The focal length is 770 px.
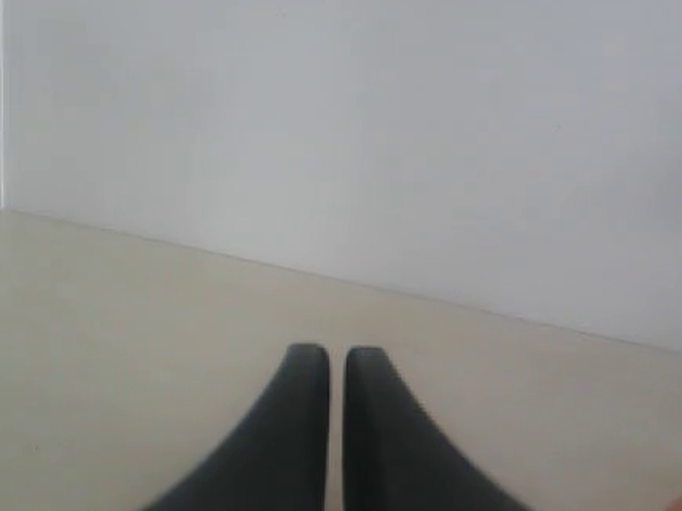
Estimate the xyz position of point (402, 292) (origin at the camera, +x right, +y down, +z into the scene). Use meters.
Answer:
(0.057, 0.034, 0.718)

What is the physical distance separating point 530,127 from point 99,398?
1.282 ft

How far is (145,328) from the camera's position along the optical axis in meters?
0.601

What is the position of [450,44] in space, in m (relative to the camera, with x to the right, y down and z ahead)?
(0.090, -0.172, 0.623)

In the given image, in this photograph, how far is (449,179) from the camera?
66.7 centimetres

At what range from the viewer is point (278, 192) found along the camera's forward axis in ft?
2.329

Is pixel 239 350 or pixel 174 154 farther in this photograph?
pixel 174 154

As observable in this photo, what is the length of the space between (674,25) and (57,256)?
550mm

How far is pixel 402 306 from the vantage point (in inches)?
27.27

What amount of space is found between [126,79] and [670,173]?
47.8cm

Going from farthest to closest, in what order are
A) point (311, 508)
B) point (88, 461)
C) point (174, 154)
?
point (174, 154) → point (88, 461) → point (311, 508)

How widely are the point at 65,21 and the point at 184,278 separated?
257 millimetres

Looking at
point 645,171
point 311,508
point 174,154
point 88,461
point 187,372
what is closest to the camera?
point 311,508

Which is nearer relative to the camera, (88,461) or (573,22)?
(88,461)

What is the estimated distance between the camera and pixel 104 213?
0.763 meters

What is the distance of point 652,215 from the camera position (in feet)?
2.094

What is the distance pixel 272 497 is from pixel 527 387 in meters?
0.544

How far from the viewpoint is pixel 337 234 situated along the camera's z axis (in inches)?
28.05

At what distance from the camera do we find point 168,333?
1.961 feet

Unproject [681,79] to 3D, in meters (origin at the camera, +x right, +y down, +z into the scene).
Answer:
(0.262, -0.136, 0.590)

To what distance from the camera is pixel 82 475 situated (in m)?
0.444

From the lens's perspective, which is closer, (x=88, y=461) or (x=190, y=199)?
(x=88, y=461)

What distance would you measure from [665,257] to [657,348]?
8.5cm
